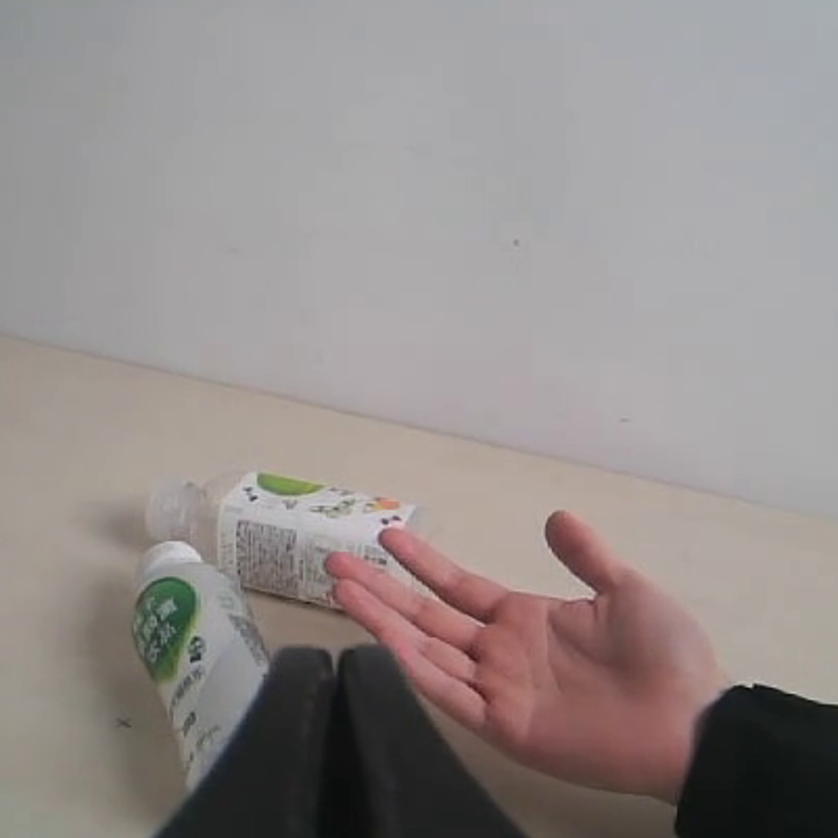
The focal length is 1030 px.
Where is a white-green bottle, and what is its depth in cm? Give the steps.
Position in the image: (195, 634)
Endpoints: (151, 674), (257, 635)
Apparent size = √((257 − 151)² + (674 − 635)²) = 113 px
Actual size ≈ 5.7 cm
Distance from the camera = focal length × actual size / apparent size = 1030 × 5.7 / 113 = 52.0 cm
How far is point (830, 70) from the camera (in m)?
0.61
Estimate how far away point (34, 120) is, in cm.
89.4
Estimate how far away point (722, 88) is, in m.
0.65
